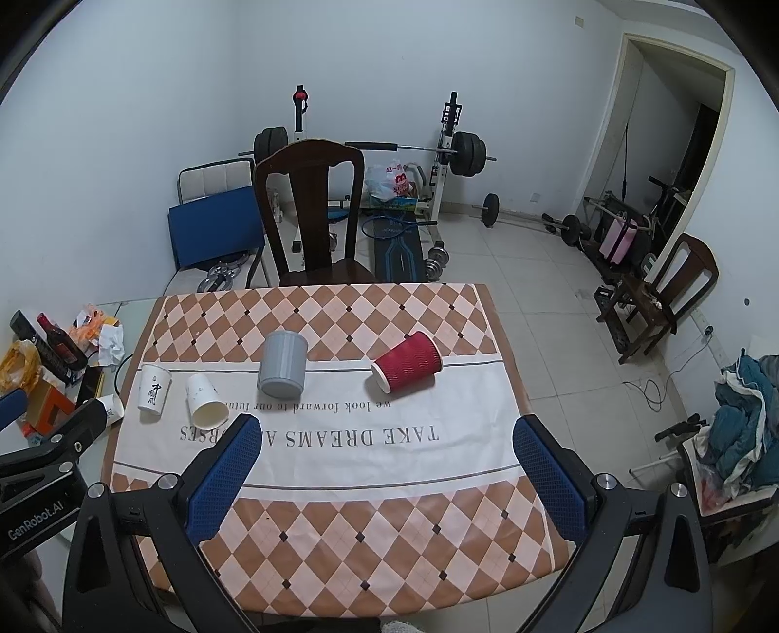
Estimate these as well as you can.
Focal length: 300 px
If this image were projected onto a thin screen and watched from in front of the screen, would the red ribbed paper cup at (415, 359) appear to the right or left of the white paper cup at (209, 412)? Right.
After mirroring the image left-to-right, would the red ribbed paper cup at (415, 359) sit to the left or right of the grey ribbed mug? Left.
